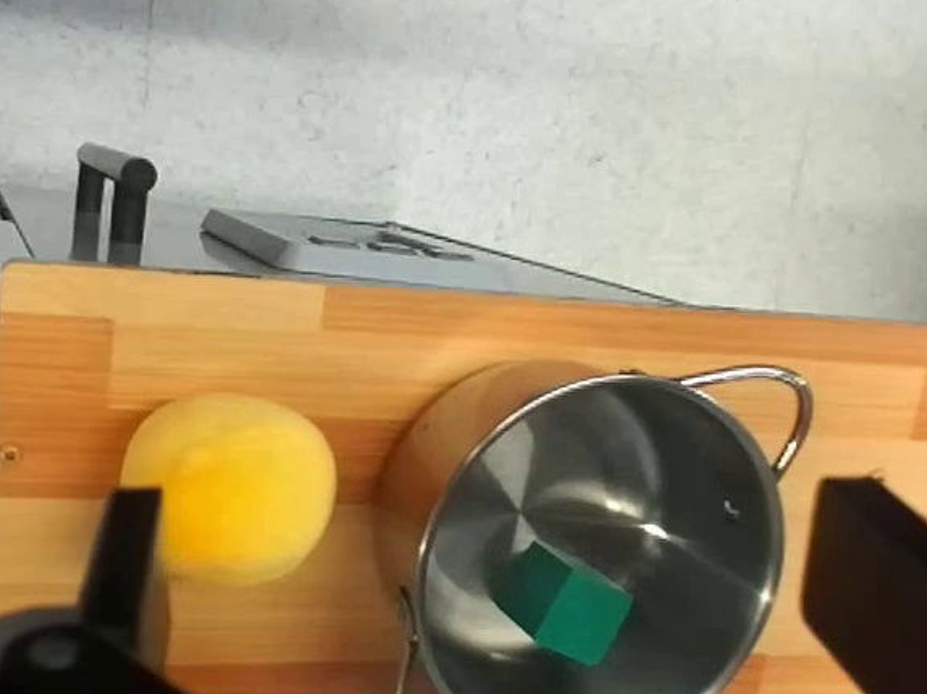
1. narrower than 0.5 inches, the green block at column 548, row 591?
No
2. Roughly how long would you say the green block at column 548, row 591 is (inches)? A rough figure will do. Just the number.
2
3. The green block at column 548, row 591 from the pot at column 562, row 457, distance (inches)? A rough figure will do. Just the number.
2
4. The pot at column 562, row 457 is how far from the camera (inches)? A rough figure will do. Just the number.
17
